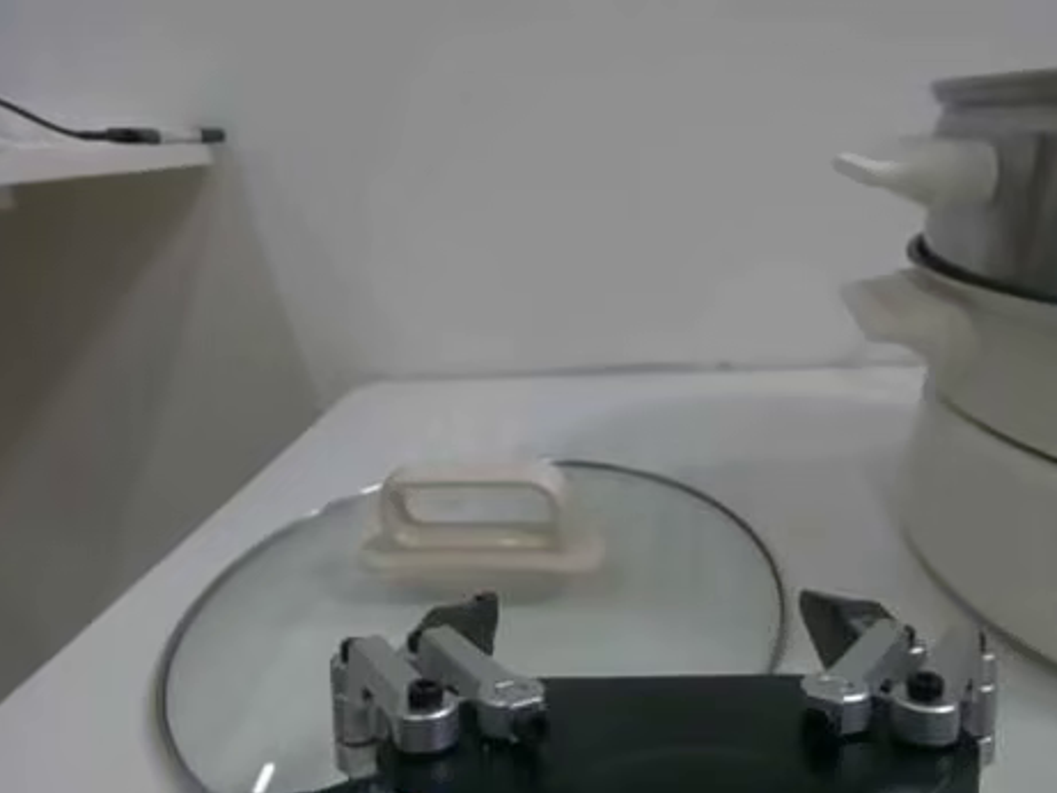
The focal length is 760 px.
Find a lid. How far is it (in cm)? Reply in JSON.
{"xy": [668, 601], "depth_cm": 35.3}
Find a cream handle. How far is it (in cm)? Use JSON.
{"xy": [413, 535], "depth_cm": 35.7}
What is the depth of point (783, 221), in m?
0.609
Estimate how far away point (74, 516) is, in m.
0.770
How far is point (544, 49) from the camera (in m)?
0.574
